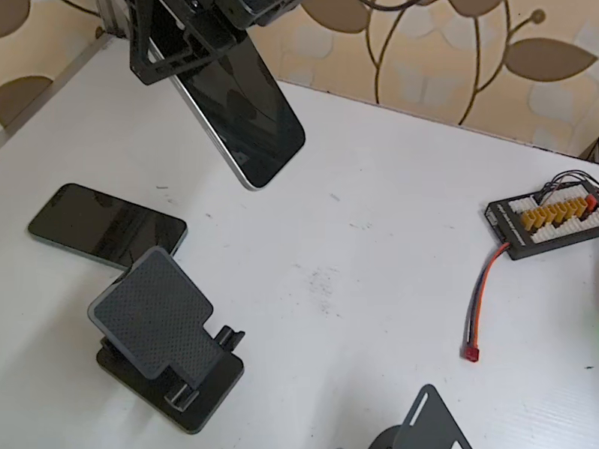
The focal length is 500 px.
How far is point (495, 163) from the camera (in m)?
0.630
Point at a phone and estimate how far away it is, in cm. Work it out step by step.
Position in the image: (91, 223)
Endpoints: (96, 259), (117, 198)
Span in pixels = √((117 − 96)² + (259 − 198)²) = 65 px
Physical span ≈ 6.8 cm
Depth = focal length × physical span ÷ span in pixels = 500 × 6.8 ÷ 65 = 52.3 cm
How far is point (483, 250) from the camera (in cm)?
54.7
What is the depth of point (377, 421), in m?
0.429
